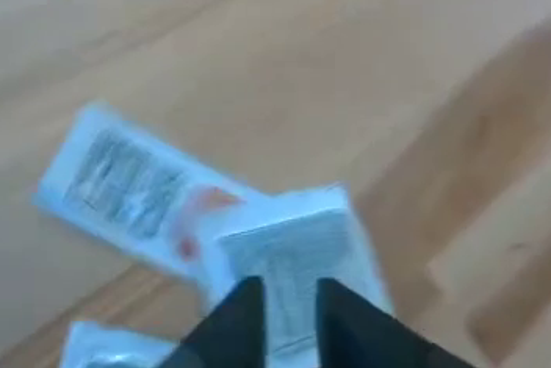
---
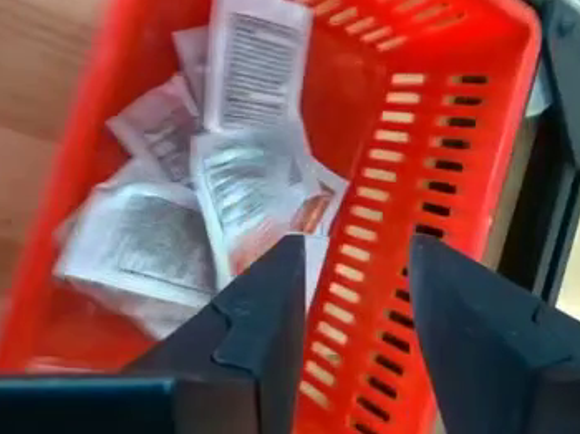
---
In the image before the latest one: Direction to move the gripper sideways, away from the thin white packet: right.
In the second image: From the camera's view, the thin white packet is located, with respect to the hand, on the left.
